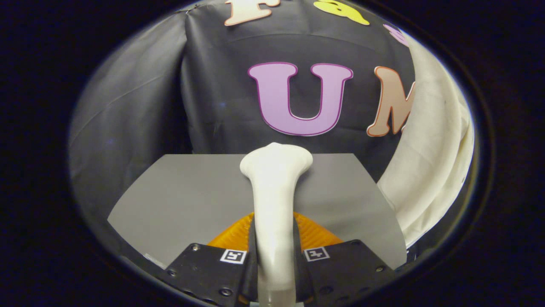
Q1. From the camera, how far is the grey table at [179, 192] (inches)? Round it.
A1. approximately 7 inches

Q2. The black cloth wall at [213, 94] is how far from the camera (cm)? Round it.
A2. approximately 39 centimeters

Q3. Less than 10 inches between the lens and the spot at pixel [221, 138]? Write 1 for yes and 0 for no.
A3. 0

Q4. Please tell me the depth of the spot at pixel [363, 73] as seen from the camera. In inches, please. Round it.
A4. approximately 11 inches

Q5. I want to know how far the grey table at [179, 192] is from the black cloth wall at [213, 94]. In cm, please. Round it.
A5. approximately 38 centimeters

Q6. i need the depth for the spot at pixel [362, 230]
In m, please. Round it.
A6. approximately 0.12 meters

